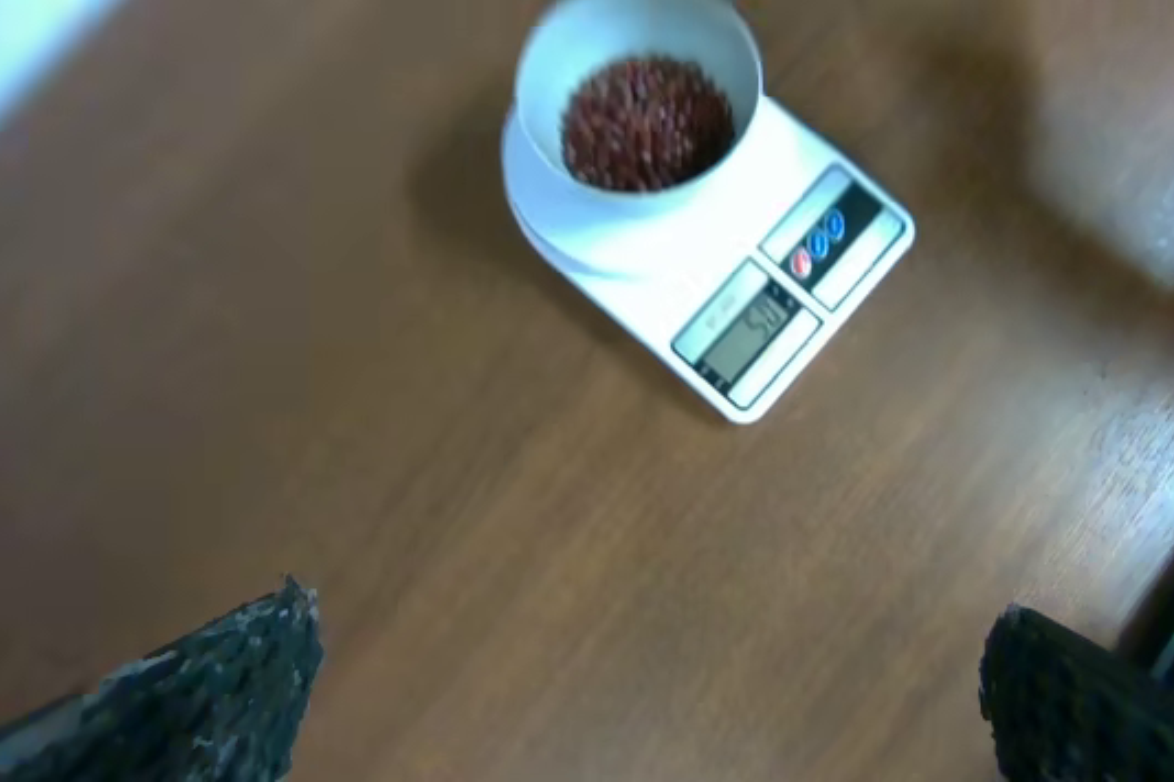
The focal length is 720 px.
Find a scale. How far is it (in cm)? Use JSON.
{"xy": [715, 269], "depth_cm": 39.1}
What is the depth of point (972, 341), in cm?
40.0
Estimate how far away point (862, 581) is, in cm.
38.0
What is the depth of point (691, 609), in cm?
38.2
